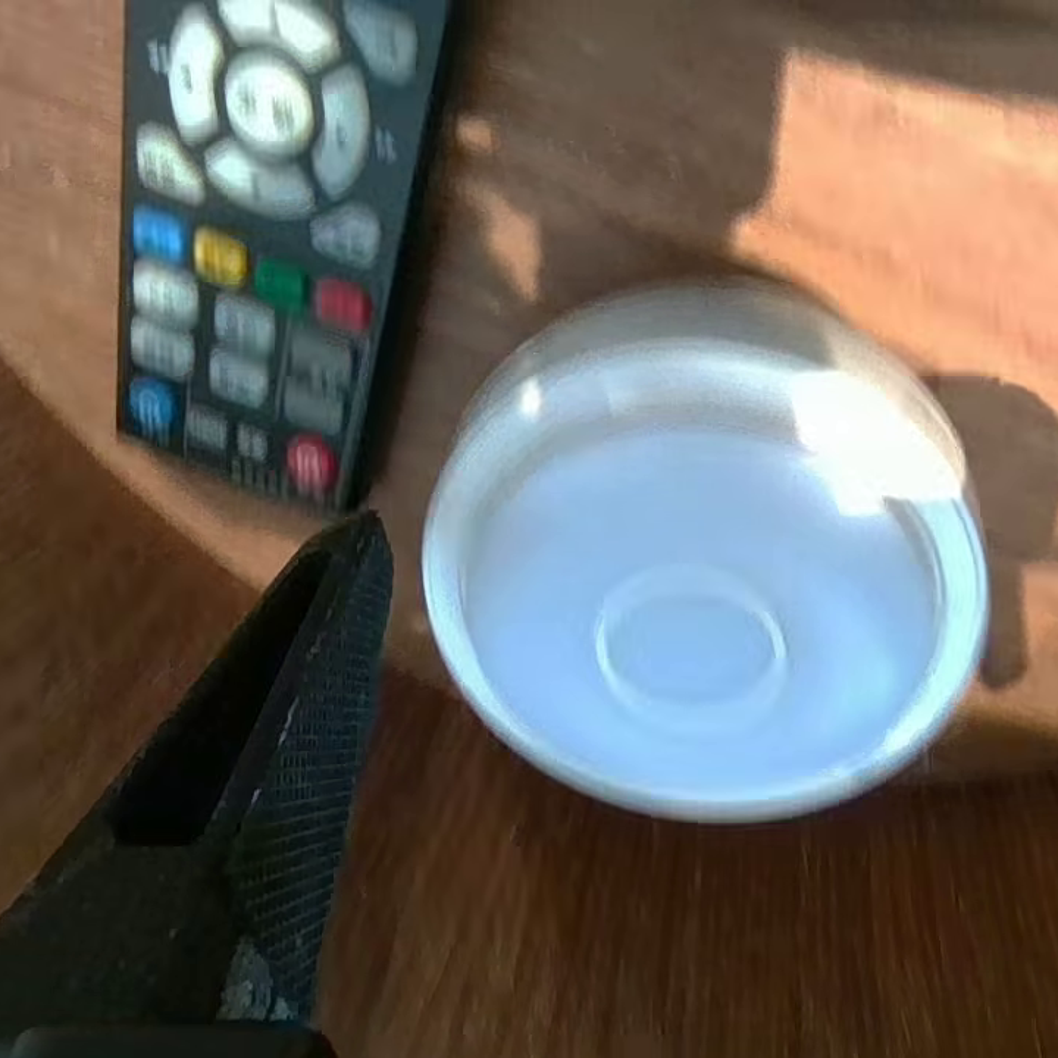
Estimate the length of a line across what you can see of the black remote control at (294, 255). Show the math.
Physical size: about 5.1 cm
Edge pixels: (122, 252), (404, 258)
Apparent size = sqrt((404 - 122)^2 + (258 - 252)^2) = 282 px
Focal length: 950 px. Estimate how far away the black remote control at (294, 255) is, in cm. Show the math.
Distance = focal length * physical size / apparent size = 950 * 5.1 / 282 = 17.2 cm
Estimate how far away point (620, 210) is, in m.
0.17
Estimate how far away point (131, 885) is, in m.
0.07
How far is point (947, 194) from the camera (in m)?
0.16
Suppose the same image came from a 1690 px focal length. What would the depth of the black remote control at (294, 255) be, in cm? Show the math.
Distance = focal length * physical size / apparent size = 1690 * 5.1 / 282 = 30.6 cm
